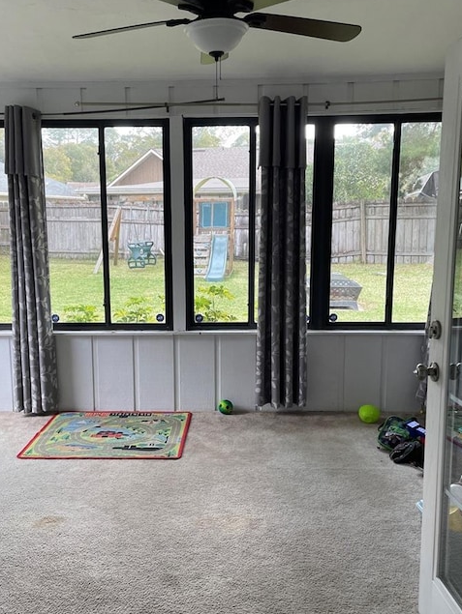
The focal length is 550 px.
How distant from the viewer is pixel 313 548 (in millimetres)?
2574

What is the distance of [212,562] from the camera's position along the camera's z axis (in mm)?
2455

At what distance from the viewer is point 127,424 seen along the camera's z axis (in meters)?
4.13

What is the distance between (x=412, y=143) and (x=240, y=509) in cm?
297

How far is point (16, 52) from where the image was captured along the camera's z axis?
135 inches

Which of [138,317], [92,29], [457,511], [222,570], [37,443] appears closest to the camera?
[457,511]

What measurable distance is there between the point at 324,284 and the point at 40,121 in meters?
2.53

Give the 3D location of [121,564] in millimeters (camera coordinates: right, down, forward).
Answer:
(-490, 1152, 2434)

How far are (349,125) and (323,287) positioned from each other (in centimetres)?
125

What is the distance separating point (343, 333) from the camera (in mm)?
4353

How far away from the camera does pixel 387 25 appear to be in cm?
309

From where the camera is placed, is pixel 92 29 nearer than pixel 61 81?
Yes

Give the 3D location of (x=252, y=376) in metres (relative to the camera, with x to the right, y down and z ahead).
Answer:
(0.17, 0.56, 4.42)

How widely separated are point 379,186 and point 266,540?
9.18 ft

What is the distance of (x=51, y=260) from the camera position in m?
4.38

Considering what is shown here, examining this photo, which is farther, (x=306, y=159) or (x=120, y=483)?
(x=306, y=159)

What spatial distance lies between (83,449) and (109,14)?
2.64 meters

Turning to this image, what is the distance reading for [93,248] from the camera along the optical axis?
4384 millimetres

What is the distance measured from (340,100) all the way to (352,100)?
8cm

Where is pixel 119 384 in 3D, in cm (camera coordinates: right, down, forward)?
(-90, 63, 441)

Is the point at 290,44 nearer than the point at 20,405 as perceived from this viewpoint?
Yes

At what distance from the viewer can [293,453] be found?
3.66 metres

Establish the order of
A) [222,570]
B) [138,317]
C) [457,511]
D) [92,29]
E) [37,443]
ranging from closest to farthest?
1. [457,511]
2. [222,570]
3. [92,29]
4. [37,443]
5. [138,317]
